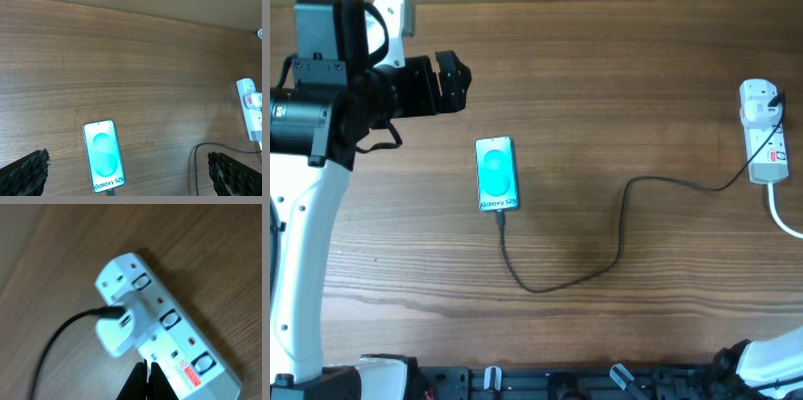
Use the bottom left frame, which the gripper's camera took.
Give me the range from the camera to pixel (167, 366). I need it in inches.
8.1 in

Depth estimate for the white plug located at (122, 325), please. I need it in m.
0.196 m

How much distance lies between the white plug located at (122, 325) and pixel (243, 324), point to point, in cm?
11.8 cm

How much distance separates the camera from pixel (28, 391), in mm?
407 mm

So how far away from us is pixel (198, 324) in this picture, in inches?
8.3 in

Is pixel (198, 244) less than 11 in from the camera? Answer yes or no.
yes

